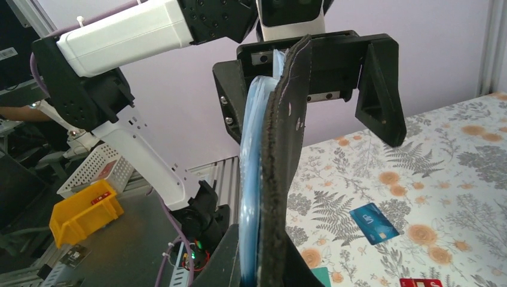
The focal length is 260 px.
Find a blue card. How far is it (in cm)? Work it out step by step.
Pixel: (373, 223)
Edge pixels: (361, 206), (386, 240)
Span in the image = sqrt((386 - 361)^2 + (240 - 206)^2) = 42 px
Physical span ≈ 8.0 cm
Distance from the camera = focal length * physical span / span in the image = 260 * 8.0 / 42 = 49.5 cm
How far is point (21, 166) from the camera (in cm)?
189.2
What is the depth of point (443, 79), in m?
0.69
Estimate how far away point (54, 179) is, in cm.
207.8
